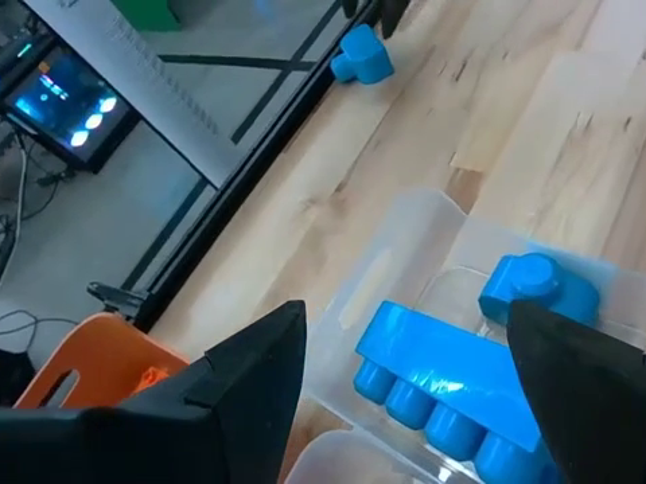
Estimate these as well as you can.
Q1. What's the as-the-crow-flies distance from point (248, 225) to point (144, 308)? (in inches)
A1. around 5 inches

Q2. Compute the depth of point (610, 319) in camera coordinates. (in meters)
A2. around 0.25 meters

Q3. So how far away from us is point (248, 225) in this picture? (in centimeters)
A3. around 44 centimeters

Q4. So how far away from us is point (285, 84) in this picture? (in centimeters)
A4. around 211 centimeters

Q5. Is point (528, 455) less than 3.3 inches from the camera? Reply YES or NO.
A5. NO

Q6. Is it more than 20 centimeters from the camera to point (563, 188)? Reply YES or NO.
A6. YES

